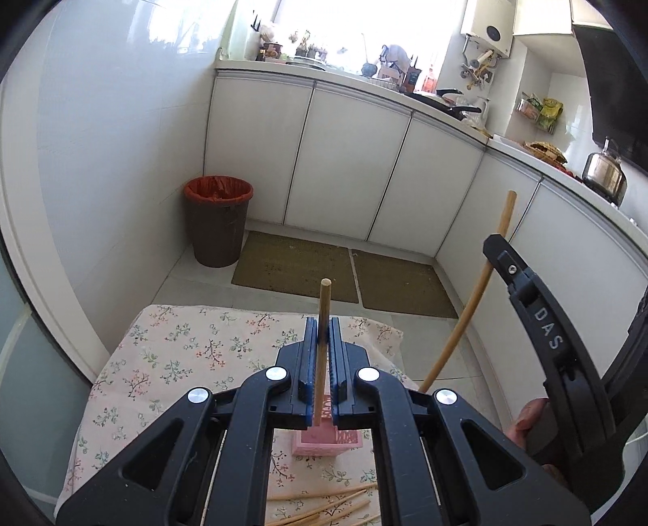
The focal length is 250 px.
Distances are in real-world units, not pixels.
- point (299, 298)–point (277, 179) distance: 20.0 inches.
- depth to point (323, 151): 36.9 inches.
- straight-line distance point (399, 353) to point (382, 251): 23.4 inches.
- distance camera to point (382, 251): 50.1 inches.
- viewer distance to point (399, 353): 32.3 inches.
